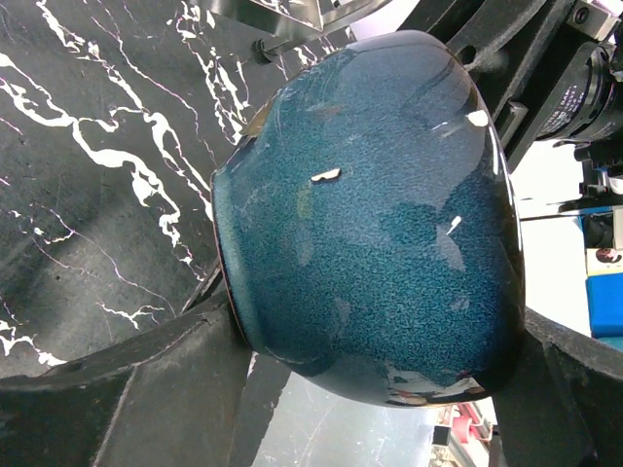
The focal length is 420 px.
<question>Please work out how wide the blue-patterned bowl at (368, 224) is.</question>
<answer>Approximately 6.9 centimeters.</answer>
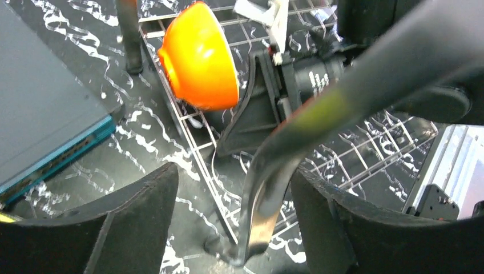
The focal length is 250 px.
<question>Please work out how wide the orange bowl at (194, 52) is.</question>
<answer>Approximately 6.9 centimeters.</answer>
